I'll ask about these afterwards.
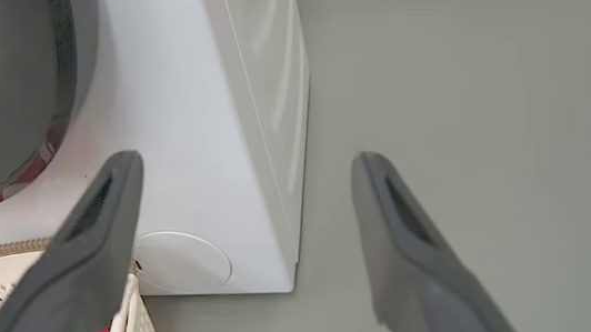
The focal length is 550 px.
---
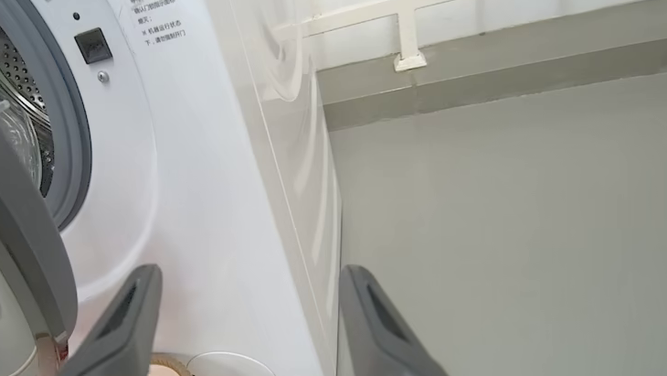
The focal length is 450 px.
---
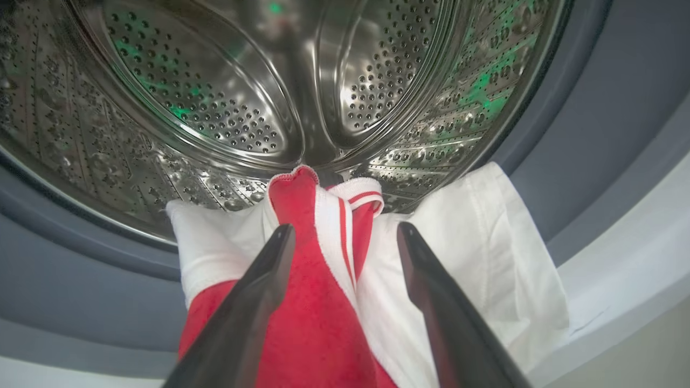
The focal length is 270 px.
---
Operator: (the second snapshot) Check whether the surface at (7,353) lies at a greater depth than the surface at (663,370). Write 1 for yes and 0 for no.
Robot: 0
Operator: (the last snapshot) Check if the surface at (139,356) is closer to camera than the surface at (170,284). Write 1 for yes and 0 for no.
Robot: 1
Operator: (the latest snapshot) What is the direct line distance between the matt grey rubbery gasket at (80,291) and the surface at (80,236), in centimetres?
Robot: 3.8
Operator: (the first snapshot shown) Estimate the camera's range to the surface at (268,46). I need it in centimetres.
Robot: 55.9
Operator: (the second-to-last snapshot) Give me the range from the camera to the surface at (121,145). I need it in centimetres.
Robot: 34.7
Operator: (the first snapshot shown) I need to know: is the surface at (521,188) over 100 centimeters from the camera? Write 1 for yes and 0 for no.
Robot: 0
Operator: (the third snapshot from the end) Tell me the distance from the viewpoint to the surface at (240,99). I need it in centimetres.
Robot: 43.5
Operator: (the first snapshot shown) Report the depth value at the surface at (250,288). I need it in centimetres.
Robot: 57.3
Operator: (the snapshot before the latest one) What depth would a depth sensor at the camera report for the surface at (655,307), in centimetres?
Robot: 58.5
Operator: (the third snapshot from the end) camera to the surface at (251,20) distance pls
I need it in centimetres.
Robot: 49.4
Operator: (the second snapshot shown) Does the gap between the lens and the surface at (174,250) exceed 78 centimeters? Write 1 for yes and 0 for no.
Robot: 0
